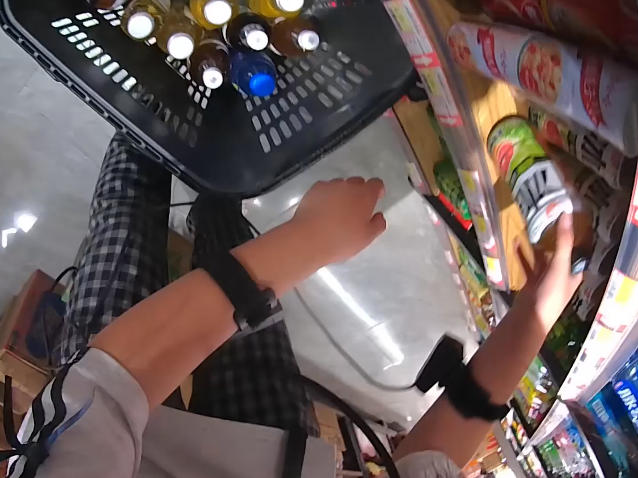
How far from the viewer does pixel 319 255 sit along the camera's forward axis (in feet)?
0.890

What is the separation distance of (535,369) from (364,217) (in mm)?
820

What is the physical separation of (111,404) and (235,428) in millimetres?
198

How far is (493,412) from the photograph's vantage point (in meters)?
0.300

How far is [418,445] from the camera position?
12.27 inches

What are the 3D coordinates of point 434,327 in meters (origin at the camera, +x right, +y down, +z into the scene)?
(0.585, 0.441, 1.654)

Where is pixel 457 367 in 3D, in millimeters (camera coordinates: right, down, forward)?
(152, 138, 340)

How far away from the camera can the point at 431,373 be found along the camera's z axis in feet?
1.128

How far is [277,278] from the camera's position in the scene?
25.1 cm

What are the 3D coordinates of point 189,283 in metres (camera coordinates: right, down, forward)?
(-0.092, 0.031, 0.233)

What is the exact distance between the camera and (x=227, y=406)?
399mm

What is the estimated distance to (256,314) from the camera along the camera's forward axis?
0.252 metres

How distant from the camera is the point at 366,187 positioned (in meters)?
0.325

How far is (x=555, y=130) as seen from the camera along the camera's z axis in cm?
37.6
